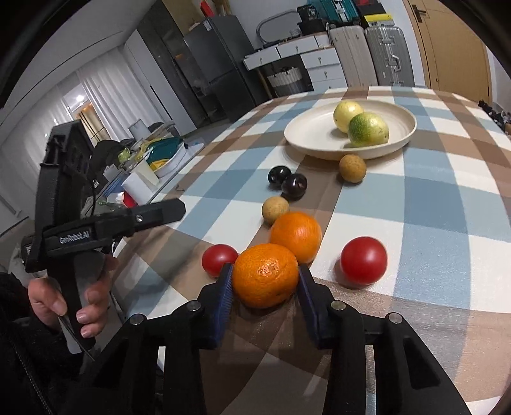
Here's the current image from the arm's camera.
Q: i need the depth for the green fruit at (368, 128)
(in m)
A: Somewhere near 0.167 meters.
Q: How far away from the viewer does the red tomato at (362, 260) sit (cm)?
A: The depth is 10.5 centimeters.
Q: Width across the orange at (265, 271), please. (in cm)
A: Approximately 3.7 centimeters.
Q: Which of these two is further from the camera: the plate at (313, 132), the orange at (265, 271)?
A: The plate, it's more distant.
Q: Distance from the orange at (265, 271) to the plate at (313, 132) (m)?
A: Looks like 0.263 meters.
